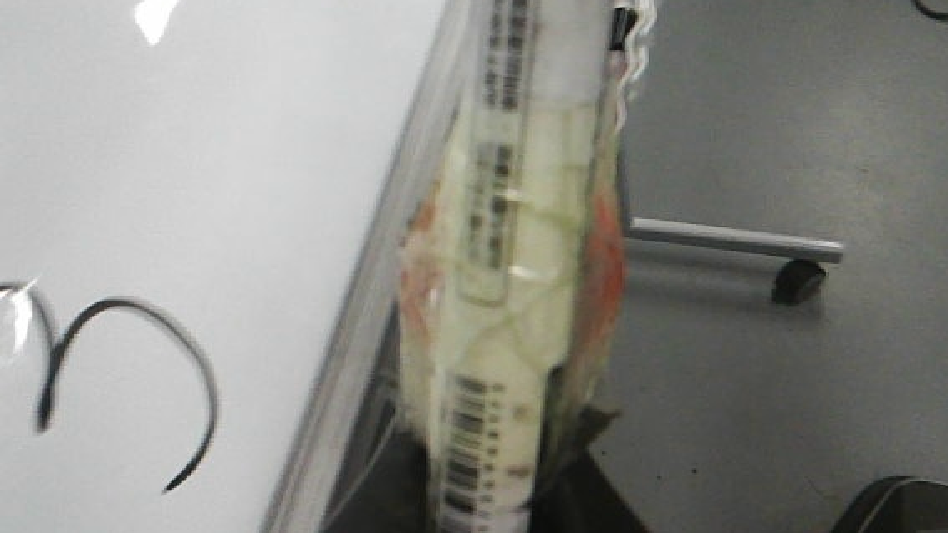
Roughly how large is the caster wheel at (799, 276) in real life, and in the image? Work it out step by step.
Physical span ≈ 6.0 cm
Endpoints: (799, 259), (799, 303)
Span in pixels = 303 − 259 = 44 px
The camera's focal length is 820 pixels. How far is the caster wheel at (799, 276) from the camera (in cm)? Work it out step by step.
Distance = focal length × physical span ÷ span in pixels = 820 × 6.0 ÷ 44 = 111.8 cm
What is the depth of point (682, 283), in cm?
119.9
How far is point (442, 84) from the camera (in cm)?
32.9
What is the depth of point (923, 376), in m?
1.078
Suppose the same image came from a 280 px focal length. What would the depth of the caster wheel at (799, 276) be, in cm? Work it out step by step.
Distance = focal length × physical span ÷ span in pixels = 280 × 6.0 ÷ 44 = 38.2 cm
